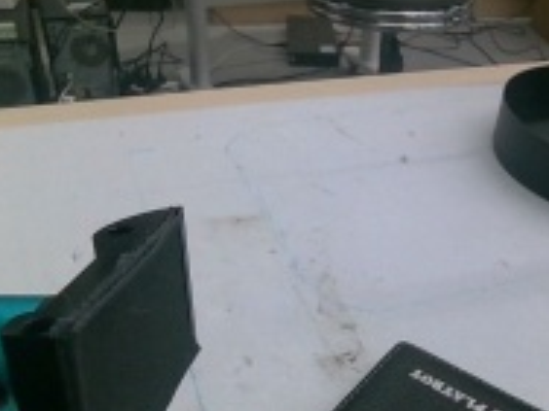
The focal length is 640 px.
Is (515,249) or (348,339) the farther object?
(515,249)

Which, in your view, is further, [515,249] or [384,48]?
[384,48]

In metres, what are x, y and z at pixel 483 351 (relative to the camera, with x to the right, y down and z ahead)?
(0.079, 0.055, 0.230)

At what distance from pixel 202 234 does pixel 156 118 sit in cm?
12.5

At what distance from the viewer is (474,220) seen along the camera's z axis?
0.305 metres

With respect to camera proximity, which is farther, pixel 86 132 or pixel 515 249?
pixel 86 132

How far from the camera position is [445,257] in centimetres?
27.9

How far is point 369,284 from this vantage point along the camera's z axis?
265mm

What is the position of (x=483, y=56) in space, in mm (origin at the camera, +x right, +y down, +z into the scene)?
(801, -572, 2374)

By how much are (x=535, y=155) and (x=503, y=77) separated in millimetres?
187

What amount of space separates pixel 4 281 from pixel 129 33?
218.5 centimetres

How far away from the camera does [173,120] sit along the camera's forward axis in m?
0.394

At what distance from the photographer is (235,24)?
2.517 metres

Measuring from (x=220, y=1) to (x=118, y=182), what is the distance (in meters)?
1.606

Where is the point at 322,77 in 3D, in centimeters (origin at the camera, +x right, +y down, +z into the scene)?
(16.8, -43.1, 215.7)

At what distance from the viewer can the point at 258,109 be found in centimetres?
41.0

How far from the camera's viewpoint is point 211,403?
0.703 feet

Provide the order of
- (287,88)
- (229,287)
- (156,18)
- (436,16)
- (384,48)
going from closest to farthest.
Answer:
(229,287), (287,88), (436,16), (384,48), (156,18)

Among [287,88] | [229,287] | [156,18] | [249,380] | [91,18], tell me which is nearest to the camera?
[249,380]

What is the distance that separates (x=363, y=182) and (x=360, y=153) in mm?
32

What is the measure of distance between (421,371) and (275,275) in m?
0.101

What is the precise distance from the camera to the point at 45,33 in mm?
1541

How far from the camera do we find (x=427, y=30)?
1.116m
